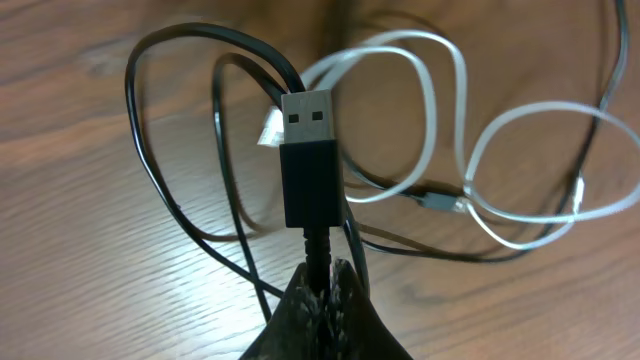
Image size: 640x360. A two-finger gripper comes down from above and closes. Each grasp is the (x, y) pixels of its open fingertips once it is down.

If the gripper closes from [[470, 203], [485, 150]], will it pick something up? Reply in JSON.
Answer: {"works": false, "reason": "slips"}

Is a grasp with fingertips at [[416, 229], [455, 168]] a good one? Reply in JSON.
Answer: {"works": true}

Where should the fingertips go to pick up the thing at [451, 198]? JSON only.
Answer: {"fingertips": [[436, 220], [448, 179]]}

